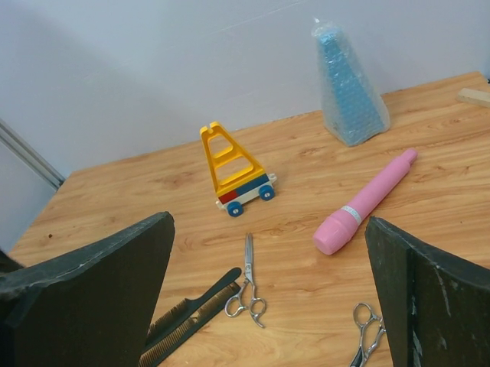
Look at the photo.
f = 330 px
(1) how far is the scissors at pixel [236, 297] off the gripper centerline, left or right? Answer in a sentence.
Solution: It comes to 2.4 in left.
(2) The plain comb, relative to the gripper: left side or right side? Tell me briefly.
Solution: From what I can see, left.
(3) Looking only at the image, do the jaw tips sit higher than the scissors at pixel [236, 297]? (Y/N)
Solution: Y.
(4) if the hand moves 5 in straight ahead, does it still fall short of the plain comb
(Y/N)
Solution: N
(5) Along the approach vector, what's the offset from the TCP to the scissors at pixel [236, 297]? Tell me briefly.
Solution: About 3.6 in along the axis.
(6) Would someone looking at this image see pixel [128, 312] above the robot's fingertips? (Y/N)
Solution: N.
